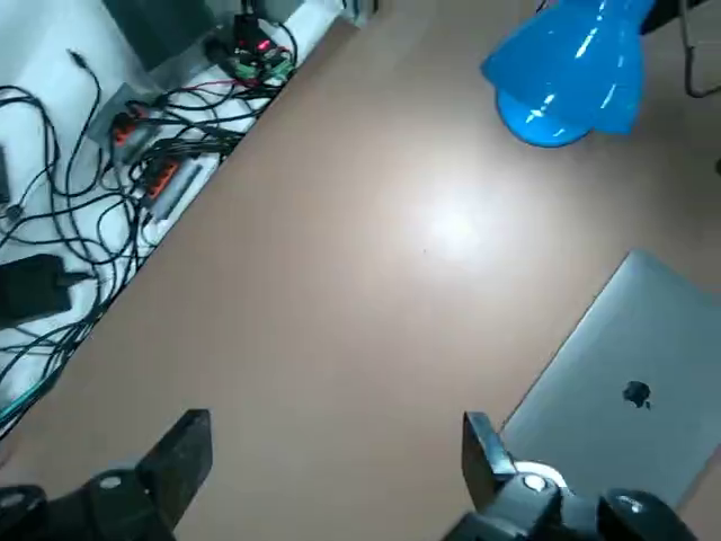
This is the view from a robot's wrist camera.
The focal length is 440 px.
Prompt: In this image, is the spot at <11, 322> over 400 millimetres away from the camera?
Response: Yes.

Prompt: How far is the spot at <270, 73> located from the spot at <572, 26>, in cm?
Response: Around 45.1 centimetres.

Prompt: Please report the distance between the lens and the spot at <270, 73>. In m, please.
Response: Around 0.616 metres.

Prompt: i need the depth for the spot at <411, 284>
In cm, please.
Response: Around 57.4 centimetres.

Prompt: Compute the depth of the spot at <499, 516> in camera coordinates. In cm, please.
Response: Around 8.1 centimetres.

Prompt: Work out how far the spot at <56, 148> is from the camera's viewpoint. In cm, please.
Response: Around 63.3 centimetres.

